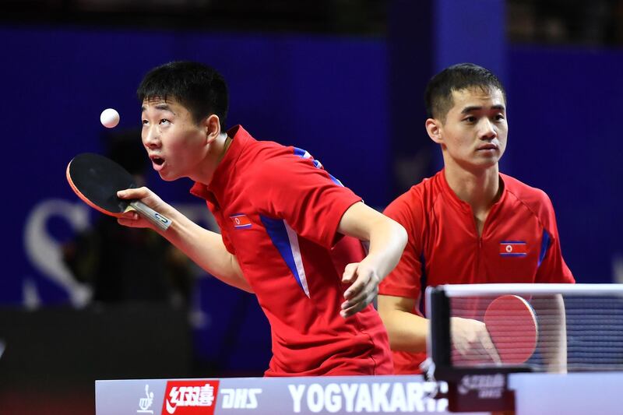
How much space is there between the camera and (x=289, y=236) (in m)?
6.30

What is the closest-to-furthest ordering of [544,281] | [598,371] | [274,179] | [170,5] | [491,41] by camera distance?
[598,371]
[274,179]
[544,281]
[491,41]
[170,5]

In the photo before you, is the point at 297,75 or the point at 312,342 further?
the point at 297,75

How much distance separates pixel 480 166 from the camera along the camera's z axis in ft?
24.4

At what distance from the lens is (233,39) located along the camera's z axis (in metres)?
17.2

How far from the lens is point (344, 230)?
5820 millimetres

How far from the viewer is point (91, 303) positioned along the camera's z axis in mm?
14437

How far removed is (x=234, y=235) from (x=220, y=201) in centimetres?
17

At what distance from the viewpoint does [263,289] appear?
6512 mm

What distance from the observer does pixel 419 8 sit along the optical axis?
1534 cm

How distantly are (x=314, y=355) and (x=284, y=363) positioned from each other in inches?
8.2

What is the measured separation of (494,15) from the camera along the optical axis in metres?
15.0

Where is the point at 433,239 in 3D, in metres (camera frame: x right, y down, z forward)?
(0.48, 0.13, 7.59)

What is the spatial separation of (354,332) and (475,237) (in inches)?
55.1

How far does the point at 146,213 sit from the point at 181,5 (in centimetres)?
1129

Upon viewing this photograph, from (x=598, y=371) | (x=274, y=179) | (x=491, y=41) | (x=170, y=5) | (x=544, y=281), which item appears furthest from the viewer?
(x=170, y=5)

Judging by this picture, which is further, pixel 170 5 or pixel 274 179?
pixel 170 5

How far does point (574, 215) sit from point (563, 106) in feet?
3.38

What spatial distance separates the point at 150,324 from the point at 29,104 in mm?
3827

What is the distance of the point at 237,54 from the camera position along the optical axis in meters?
17.2

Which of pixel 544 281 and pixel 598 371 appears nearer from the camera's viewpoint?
pixel 598 371

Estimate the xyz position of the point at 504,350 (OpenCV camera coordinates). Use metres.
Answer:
(0.61, 0.45, 6.11)

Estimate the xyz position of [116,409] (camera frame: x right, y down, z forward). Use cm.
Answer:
(-51, 53, 506)
